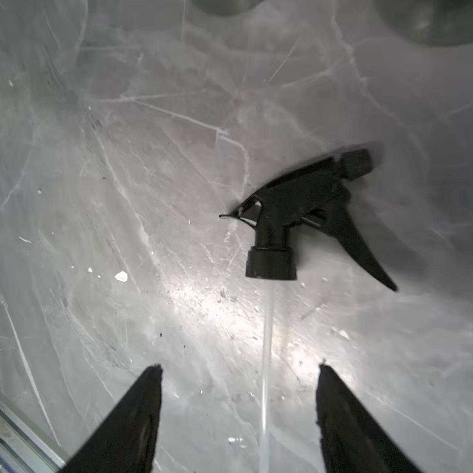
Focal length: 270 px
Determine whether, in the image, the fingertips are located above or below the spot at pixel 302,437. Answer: The fingertips appear above the spot at pixel 302,437 in the image.
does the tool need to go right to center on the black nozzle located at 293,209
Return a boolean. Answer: true
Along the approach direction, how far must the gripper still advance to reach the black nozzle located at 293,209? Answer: 8.2cm along the approach axis.
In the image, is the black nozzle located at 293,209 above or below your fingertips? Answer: The black nozzle located at 293,209 appears above the fingertips in the image.
